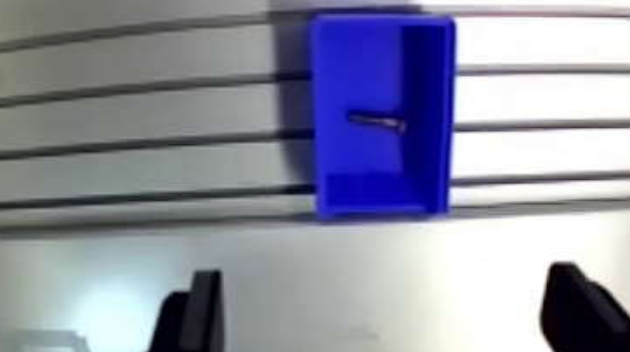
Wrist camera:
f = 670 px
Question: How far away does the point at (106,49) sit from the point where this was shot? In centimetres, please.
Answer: 52.8 cm

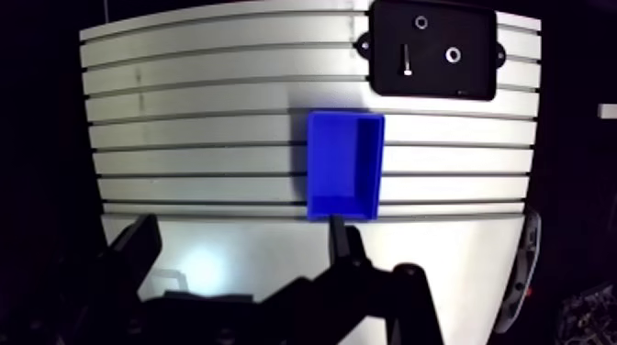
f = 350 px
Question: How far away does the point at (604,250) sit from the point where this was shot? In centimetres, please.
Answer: 161.5 cm

